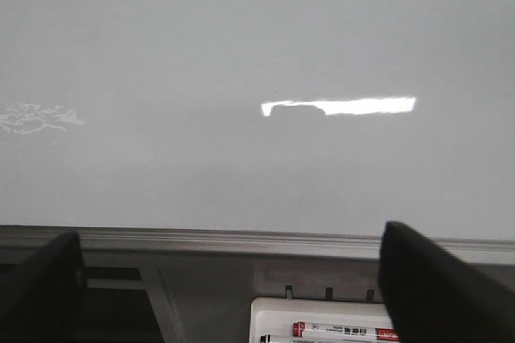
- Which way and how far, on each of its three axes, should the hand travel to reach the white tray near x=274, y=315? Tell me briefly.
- The fingertips need to go 45 mm right, 256 mm down and 258 mm forward.
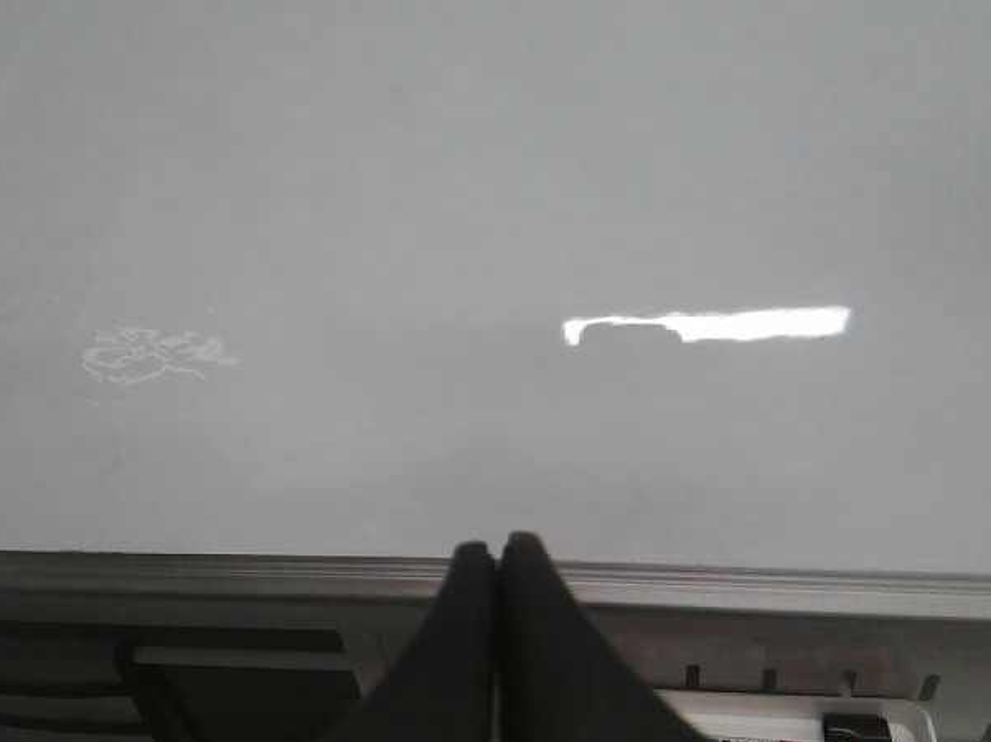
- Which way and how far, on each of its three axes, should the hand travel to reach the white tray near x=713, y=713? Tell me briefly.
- The fingertips need to go 119 mm right, 256 mm down and 251 mm forward.
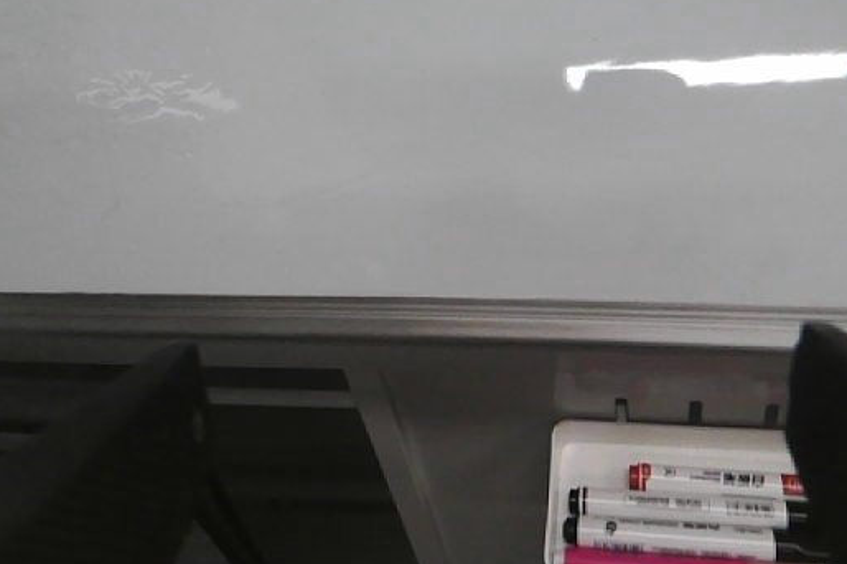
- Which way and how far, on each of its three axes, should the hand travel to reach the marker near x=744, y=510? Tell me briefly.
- The fingertips need to go 128 mm right, 243 mm down and 233 mm forward.
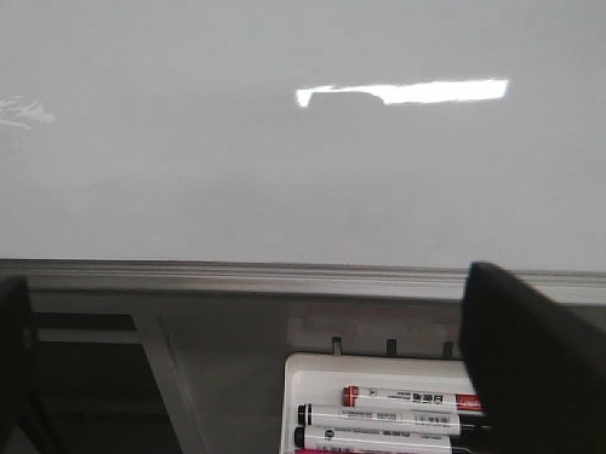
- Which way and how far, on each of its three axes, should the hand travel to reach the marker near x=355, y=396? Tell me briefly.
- The fingertips need to go 79 mm right, 251 mm down and 246 mm forward.
